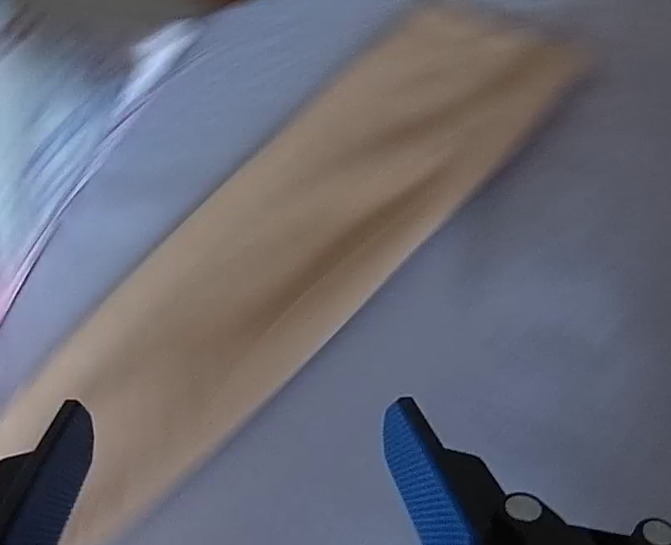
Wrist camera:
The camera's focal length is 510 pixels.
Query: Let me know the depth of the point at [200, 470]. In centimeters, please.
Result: The depth is 19.0cm.
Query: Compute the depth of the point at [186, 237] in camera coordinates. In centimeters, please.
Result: 25.8cm from the camera.
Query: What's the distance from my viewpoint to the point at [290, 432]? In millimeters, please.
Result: It's about 177mm away.
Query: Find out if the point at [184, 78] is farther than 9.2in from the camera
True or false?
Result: True
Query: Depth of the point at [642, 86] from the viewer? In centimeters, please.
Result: About 14.7cm.
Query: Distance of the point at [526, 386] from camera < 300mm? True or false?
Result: True
